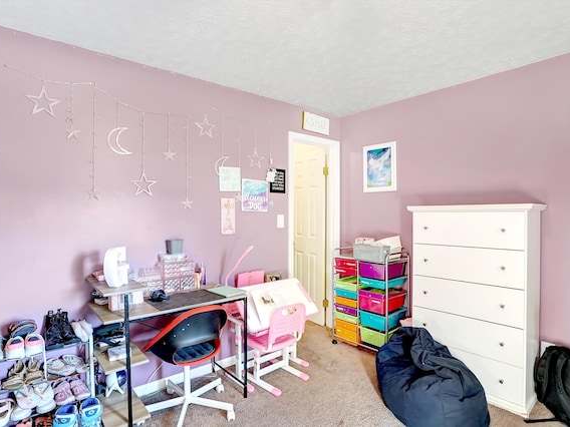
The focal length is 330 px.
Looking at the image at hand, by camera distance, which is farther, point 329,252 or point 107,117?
point 329,252

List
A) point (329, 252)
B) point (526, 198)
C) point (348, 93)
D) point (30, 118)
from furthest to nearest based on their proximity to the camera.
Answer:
point (329, 252), point (348, 93), point (526, 198), point (30, 118)

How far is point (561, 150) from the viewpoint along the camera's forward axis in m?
2.31

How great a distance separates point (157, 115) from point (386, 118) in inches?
86.3

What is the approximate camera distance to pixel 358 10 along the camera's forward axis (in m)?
1.77

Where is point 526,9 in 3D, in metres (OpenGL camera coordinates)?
(1.29, 1.09, -1.75)

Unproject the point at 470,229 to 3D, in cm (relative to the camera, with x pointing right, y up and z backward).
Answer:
(136, -11, -240)

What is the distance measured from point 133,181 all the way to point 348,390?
2247mm

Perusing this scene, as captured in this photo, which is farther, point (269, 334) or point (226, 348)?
point (226, 348)

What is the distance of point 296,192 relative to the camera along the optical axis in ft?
13.8

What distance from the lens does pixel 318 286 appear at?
392 centimetres

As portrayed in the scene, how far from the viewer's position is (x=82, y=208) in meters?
2.20

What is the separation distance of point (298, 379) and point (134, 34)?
2.73 meters

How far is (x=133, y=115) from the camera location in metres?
2.41

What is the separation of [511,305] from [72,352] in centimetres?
291

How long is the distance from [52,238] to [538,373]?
11.2ft

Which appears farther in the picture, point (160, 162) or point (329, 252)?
point (329, 252)

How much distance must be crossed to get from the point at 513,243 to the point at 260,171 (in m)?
2.08

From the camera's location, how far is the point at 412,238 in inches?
115

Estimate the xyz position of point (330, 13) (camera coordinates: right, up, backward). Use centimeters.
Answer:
(25, 109, -180)

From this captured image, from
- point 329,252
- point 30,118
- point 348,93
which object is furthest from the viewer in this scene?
point 329,252

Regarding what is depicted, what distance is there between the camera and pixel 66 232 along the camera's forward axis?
2141 mm

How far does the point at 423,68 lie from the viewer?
2.50 metres
